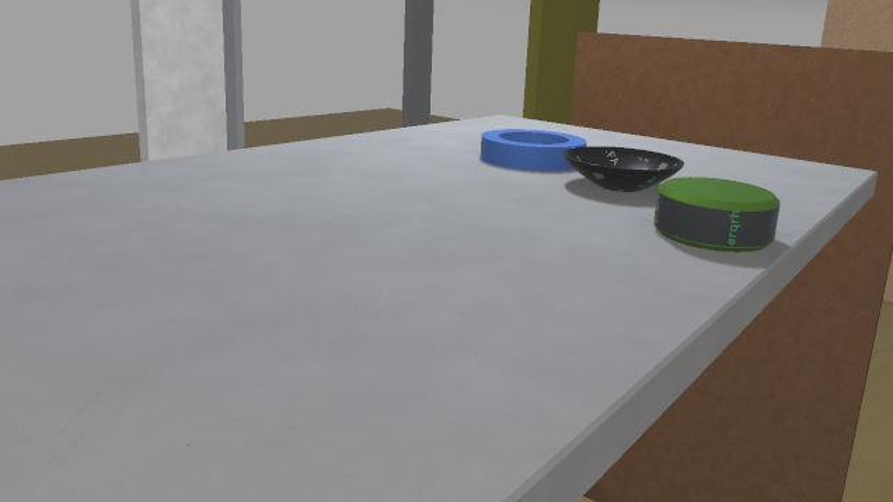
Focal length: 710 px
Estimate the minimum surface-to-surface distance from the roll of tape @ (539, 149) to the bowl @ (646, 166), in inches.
0.8 inches
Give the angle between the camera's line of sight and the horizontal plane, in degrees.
19 degrees
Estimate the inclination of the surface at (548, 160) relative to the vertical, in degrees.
0 degrees
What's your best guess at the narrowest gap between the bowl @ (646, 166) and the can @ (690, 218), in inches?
2.1 inches
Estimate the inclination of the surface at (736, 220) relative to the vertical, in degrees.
0 degrees
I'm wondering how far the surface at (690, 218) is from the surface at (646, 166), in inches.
8.2 inches
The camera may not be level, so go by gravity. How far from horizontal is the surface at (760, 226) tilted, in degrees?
90 degrees
